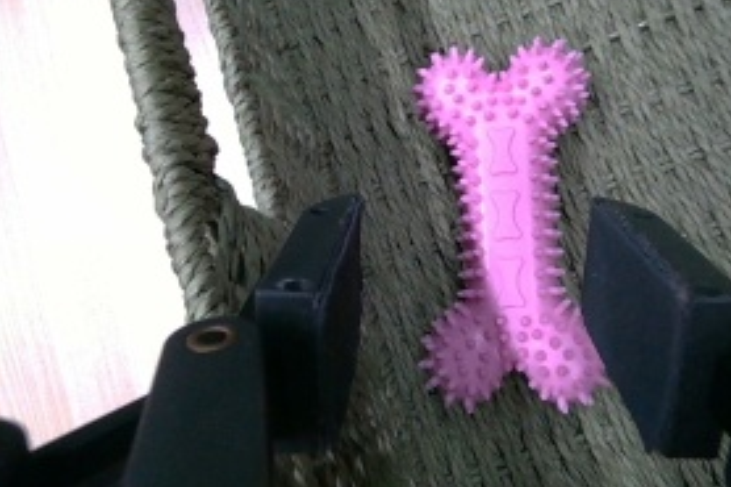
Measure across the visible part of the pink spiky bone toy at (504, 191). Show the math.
Real span ≈ 9.3 cm
Endpoints: (497, 72), (515, 369)
Span in pixels = √((515 - 497)² + (369 - 72)²) = 298 px
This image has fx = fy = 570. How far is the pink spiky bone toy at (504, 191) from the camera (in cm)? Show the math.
Depth = focal length · real span / span in pixels = 570 · 9.3 / 298 = 17.8 cm
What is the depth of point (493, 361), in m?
0.170
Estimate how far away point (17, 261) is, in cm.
24.1
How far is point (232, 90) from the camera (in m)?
0.152
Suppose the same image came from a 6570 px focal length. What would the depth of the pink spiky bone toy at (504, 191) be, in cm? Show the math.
Depth = focal length · real span / span in pixels = 6570 · 9.3 / 298 = 205.0 cm
